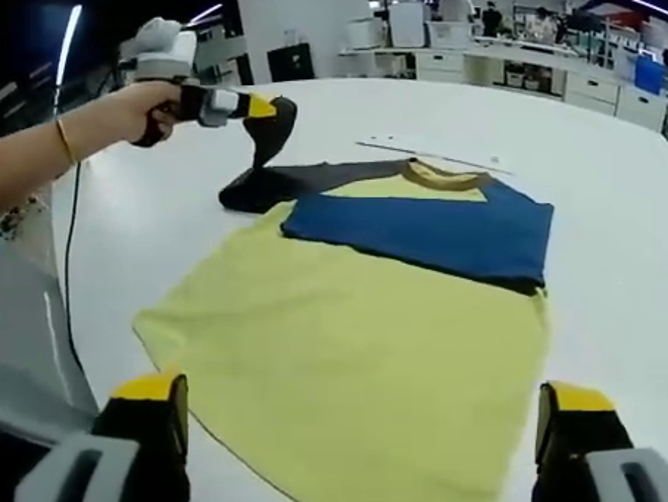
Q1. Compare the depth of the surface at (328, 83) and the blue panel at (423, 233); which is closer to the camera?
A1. blue panel at (423, 233)

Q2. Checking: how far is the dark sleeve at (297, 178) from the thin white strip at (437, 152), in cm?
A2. 23.6

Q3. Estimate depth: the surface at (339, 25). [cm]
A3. 240.4

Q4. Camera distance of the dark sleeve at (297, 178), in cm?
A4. 46.7

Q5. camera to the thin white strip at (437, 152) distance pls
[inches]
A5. 18.9

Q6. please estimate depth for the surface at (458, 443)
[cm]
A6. 16.2

